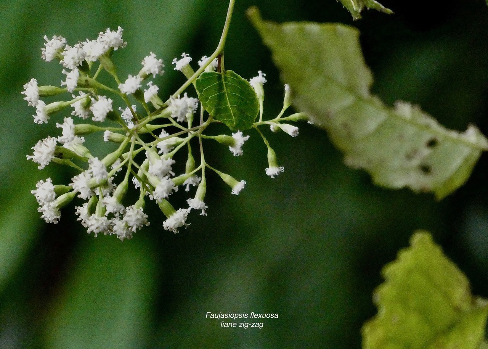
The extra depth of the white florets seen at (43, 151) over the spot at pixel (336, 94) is 6.7 centimetres.
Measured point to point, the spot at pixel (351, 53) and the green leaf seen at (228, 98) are 5.5 centimetres apart.
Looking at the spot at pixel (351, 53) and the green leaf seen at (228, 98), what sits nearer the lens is the spot at pixel (351, 53).
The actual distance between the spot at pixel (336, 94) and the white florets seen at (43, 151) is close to 9.0 centimetres.
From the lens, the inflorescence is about 13.7 centimetres away.
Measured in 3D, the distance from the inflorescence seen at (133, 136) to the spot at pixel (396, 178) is 7.0 centimetres.
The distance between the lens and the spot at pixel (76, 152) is 14.8 centimetres.
